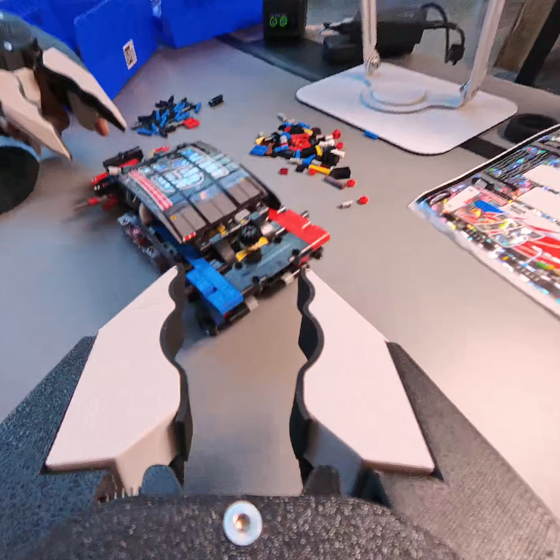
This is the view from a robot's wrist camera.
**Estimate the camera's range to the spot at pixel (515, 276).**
~24.7 cm

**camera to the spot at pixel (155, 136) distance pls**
~40.4 cm

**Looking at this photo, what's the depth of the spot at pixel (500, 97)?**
~43.0 cm

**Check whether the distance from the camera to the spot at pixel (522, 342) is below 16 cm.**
nope

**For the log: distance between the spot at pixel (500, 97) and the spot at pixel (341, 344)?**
~47.7 cm

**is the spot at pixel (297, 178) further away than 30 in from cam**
nope

